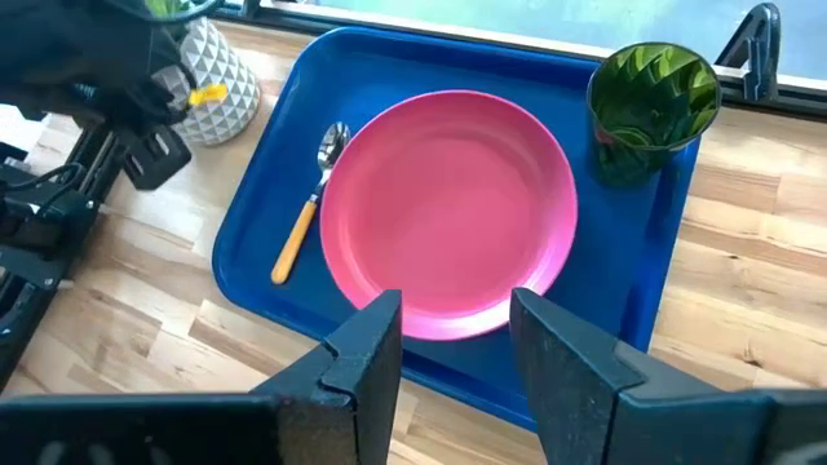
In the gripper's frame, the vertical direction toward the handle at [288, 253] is down.
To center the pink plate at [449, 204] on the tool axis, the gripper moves 0.7 inches right and 2.7 inches down.
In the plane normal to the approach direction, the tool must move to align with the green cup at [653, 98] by 7.4 inches right and 1.5 inches up.
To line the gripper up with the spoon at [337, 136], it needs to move 4.2 inches left.
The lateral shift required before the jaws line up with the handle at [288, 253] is 6.3 inches left.
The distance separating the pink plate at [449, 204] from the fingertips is 13.0 inches.
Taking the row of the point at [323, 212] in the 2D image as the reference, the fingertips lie below it.
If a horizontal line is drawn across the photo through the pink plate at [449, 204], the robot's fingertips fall below it.
